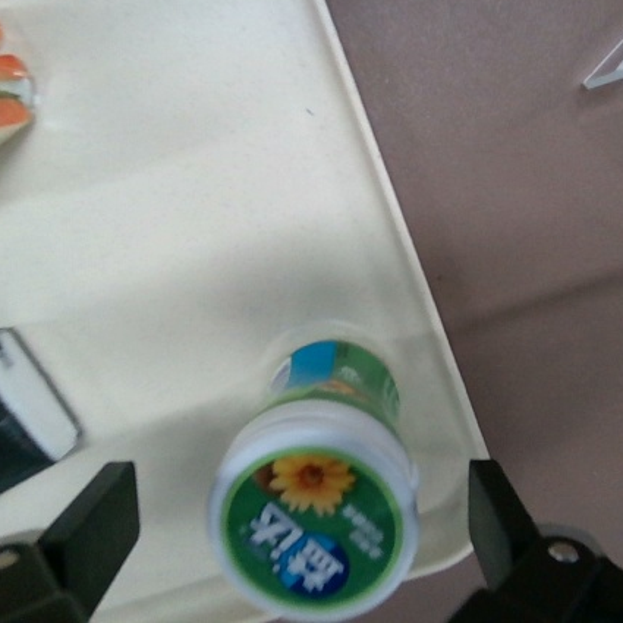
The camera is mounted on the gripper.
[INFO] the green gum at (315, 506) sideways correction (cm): 0.3 to the right
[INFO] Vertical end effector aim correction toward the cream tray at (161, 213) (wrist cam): up
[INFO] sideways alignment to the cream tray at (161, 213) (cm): 5.9 to the left
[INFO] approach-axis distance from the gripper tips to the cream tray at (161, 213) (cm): 6.6
